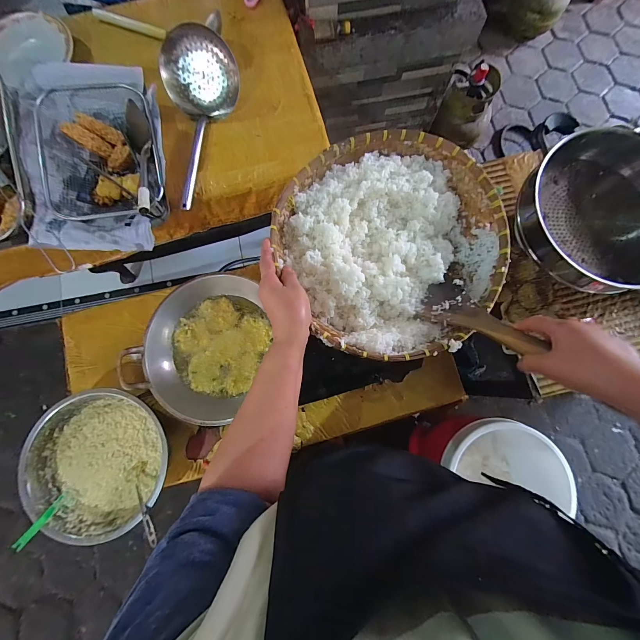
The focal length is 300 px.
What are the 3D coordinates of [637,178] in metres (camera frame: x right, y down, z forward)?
(0.660, -0.295, 0.623)

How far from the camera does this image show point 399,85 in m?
0.939

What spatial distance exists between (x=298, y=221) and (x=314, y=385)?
1.812 feet

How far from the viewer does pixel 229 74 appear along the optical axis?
651 mm

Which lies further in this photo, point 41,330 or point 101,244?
point 41,330

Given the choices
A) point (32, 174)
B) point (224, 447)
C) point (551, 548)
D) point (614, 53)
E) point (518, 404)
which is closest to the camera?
point (551, 548)

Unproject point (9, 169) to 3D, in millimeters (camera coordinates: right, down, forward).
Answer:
(-608, -295, 587)

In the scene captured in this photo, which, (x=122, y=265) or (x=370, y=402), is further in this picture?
(x=122, y=265)

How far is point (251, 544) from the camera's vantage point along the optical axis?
0.217 meters

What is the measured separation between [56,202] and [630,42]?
2625 mm

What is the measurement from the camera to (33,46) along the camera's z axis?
0.649m

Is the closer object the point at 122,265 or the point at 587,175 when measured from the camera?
the point at 587,175

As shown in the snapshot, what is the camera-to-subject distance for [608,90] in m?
1.502

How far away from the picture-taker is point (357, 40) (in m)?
0.780

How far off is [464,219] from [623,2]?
227.0cm

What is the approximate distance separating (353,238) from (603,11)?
2324 mm

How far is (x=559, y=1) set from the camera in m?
1.389

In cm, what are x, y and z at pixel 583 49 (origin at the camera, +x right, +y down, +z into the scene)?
(138.0, -141.5, 156.8)

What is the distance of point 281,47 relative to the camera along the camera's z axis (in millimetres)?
732

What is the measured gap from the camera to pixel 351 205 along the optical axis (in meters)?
0.475

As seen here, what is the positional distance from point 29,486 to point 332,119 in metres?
1.412

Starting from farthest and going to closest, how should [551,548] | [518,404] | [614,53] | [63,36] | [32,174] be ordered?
[614,53]
[518,404]
[63,36]
[32,174]
[551,548]

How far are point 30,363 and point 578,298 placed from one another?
2.003m
